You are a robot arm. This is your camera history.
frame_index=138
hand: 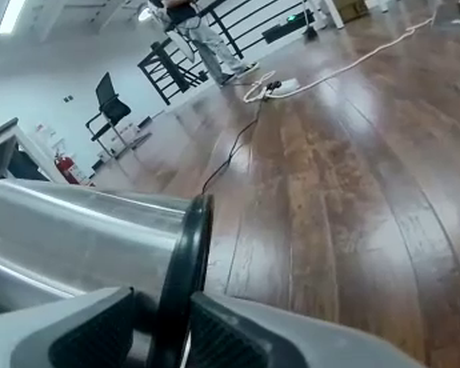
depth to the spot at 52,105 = 2.3 m
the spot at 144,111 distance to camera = 4.5 m
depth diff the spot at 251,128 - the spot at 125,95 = -3.2 m
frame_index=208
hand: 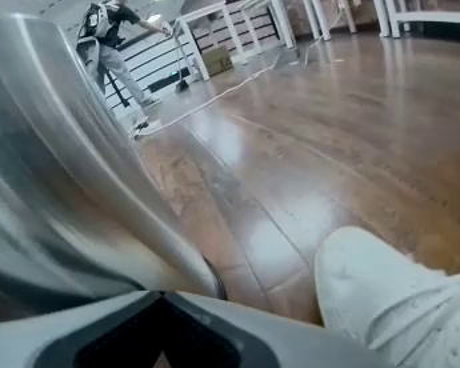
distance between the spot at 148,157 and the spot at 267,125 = 0.4 m
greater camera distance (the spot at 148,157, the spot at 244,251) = the spot at 148,157
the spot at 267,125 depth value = 0.6 m
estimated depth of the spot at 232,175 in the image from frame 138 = 0.6 m
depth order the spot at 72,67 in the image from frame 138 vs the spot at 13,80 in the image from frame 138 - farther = the spot at 72,67 in the image from frame 138
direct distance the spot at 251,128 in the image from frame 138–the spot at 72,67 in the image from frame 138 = 4.2 m
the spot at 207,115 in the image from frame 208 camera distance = 0.9 m
